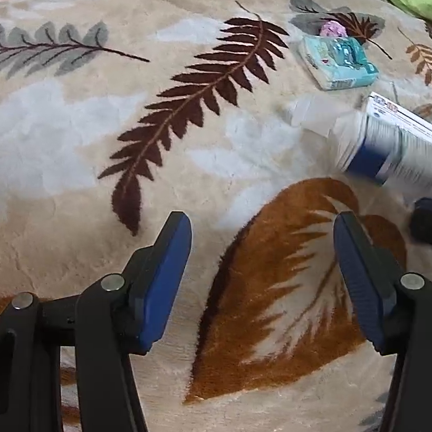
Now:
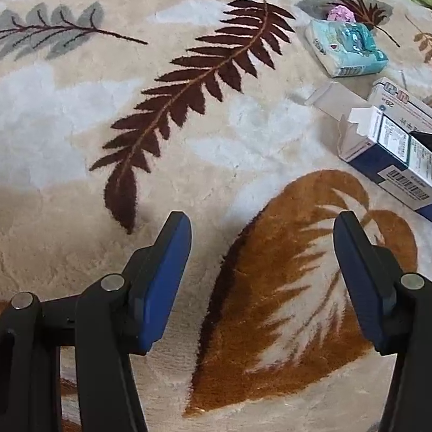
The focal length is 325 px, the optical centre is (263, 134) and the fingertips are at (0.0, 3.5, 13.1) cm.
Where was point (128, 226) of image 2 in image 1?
[133, 228]
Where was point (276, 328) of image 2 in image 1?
[269, 323]
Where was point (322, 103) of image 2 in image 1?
[314, 114]
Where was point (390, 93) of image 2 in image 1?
[380, 104]
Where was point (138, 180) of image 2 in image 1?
[142, 187]
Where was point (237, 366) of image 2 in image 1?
[233, 358]
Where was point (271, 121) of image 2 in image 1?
[265, 132]
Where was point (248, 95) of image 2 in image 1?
[244, 108]
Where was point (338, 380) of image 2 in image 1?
[329, 373]
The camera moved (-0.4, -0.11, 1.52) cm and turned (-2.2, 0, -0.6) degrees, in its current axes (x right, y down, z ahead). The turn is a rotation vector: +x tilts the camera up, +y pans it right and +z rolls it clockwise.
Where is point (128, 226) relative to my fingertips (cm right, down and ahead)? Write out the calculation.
In image 1: (133, 228)
Lens distortion: too large to triangulate
Depth by eye ≈ 13.2 cm
Right of the camera ≈ -6.0 cm
Down from the camera ≈ 4.1 cm
Offset = (right, down, depth) − fingertips = (-6.0, 4.1, 13.2) − (0.0, 3.5, 13.1) = (-6.0, 0.6, 0.1) cm
Between the fingers? no
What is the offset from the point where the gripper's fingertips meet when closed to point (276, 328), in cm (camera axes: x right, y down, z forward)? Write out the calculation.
In image 1: (269, 323)
Lens distortion: large, but it mostly cancels out here
With the camera's turn undone = (269, 323) rotated by (2.2, 0, 0.6) degrees = (267, 307)
Shift in y = 307 − 328 = -21 px
Pixels from centre = 307 − 134 = 173 px
Depth = (focal length × move down − pixels from centre × move ahead) ÷ shift = (325 × (-0.11) − 173 × 1.52) ÷ (-21) = (-35.75 − 262.96) ÷ (-21) = -298.71 ÷ (-21) = 14.2 cm
Right of the camera ≈ 0.7 cm
Down from the camera ≈ 9.8 cm
Offset = (right, down, depth) − fingertips = (0.7, 9.8, 14.2) − (0.0, 3.5, 13.1) = (0.7, 6.3, 1.1) cm
Between the fingers? no
